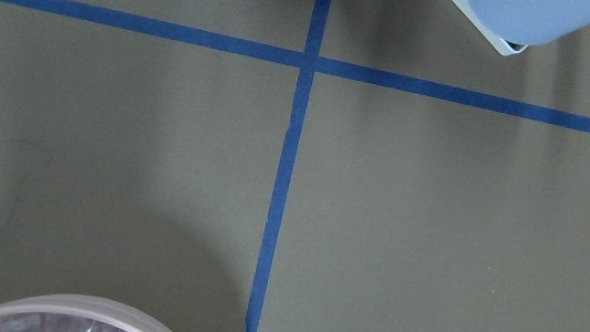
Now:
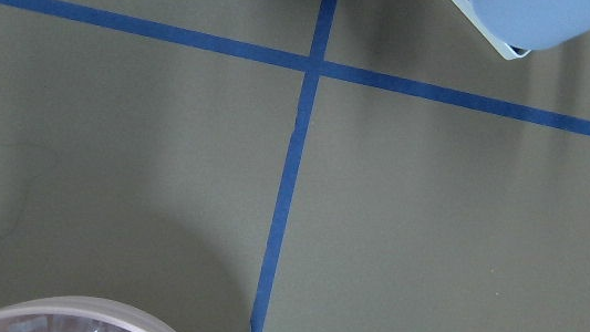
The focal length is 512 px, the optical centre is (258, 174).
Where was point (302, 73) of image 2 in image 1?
[297, 69]
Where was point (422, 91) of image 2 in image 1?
[418, 87]
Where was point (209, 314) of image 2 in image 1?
[204, 312]
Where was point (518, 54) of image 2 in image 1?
[515, 50]
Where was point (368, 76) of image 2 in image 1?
[363, 73]
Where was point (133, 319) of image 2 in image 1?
[126, 317]
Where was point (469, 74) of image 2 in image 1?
[466, 70]
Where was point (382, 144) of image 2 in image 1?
[378, 141]
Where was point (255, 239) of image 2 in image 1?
[250, 237]
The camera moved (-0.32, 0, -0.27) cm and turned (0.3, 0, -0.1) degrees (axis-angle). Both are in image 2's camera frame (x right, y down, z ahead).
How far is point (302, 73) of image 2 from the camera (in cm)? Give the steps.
In image 1: (297, 69)
Lens distortion: small
Without the rotation = (297, 69) rotated by (-0.3, 0, 0.1) degrees = (297, 72)
Shift in x = 297 - 302 = -5 px, too small to triangulate
Depth by eye: about 34.1 cm
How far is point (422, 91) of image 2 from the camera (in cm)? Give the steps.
In image 1: (418, 87)
Lens distortion: small
Without the rotation = (418, 87) rotated by (-0.3, 0, 0.1) degrees = (418, 90)
Shift in x = 418 - 422 = -4 px, too small to triangulate
Depth by eye: about 34.7 cm
